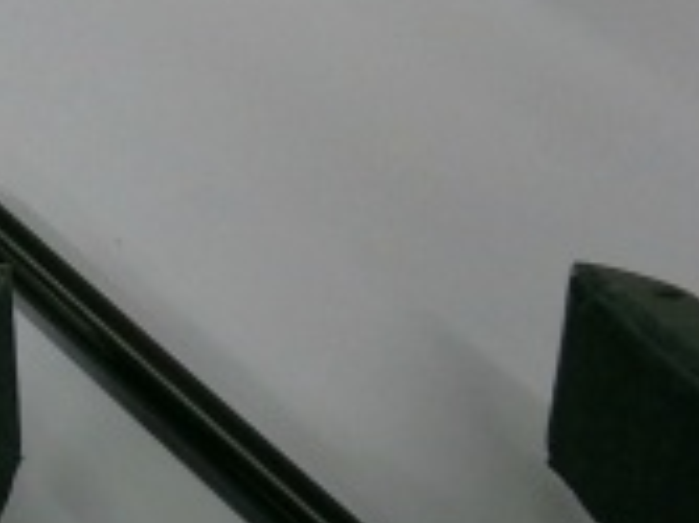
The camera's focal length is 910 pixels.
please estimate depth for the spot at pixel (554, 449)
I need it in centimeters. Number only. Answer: 11.6
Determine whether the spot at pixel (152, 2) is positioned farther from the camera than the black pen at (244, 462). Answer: yep
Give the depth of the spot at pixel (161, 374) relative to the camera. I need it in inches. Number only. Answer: 4.4
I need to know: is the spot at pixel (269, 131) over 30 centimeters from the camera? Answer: nope
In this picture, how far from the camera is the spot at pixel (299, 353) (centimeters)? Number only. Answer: 11.8
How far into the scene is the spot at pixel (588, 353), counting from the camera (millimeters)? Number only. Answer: 94
